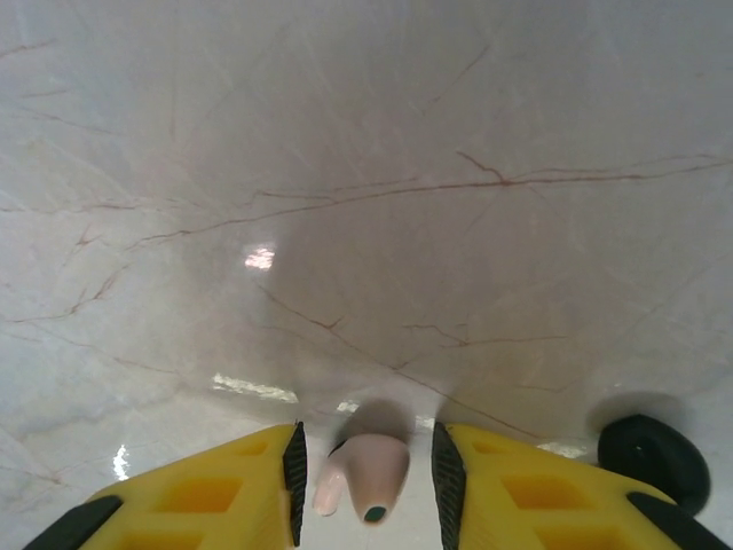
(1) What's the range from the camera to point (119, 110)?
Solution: 7.0 cm
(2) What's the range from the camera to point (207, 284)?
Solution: 8.4 cm
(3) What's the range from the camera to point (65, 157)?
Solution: 7.6 cm
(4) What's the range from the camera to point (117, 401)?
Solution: 10.6 cm
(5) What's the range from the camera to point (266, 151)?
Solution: 6.9 cm
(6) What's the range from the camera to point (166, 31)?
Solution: 6.3 cm
